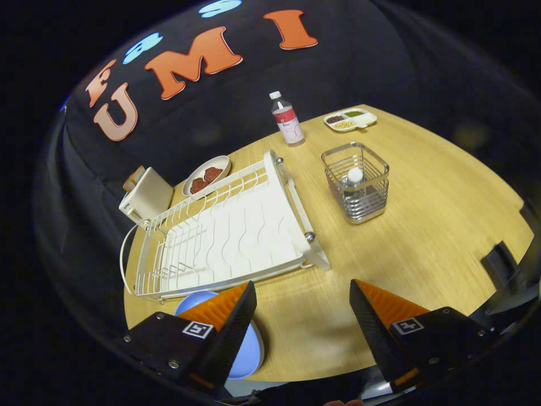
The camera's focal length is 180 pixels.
How far away from the viewer does point (406, 292) sit?
A. 13.9cm B. 21.5cm
A.
camera to point (363, 295) distance pls
A. 4.5cm B. 9.7cm C. 14.2cm D. 6.6cm
B.
Along the viewing direction, how far away is point (292, 159)?
A. 86.9cm B. 47.5cm C. 25.9cm D. 14.2cm
B.
